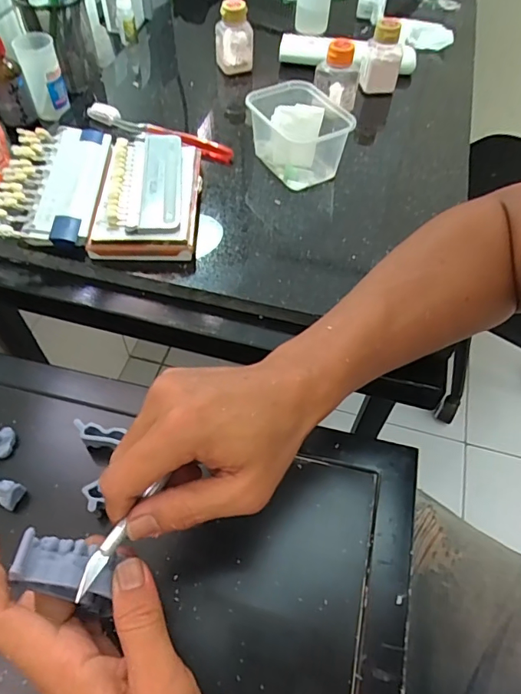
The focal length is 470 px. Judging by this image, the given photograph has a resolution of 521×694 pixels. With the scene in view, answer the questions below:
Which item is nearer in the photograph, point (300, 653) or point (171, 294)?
point (300, 653)

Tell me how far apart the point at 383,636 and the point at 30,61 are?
684 mm

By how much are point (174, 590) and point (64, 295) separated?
0.300m

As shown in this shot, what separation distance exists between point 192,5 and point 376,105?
46.2 centimetres

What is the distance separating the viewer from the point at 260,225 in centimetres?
47.5

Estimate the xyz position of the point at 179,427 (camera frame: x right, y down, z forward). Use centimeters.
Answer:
(-4.2, 4.3, 24.4)

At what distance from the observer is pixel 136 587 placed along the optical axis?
0.245 m

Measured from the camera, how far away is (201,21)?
3.077 feet

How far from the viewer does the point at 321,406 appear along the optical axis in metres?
0.296

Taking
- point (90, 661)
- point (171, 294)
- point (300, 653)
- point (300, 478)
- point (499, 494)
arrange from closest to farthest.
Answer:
point (90, 661) → point (300, 653) → point (300, 478) → point (171, 294) → point (499, 494)

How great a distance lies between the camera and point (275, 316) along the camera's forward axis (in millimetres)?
426

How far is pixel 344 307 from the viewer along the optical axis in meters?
0.339

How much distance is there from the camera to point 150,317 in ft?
1.522

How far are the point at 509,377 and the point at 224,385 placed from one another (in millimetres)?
1277

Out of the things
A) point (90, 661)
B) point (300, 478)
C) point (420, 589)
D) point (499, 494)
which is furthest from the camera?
point (499, 494)

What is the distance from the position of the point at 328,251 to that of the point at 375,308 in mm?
146

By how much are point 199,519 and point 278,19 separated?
1.407 meters

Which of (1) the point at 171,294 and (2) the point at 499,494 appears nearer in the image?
(1) the point at 171,294

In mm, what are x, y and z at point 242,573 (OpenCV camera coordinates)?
(-14, 172, 348)

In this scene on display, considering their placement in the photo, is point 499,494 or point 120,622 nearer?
point 120,622

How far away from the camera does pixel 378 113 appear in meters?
0.685

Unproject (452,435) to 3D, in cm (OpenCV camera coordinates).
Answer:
(49.1, 23.3, 122.7)

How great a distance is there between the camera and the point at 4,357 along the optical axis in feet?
1.473
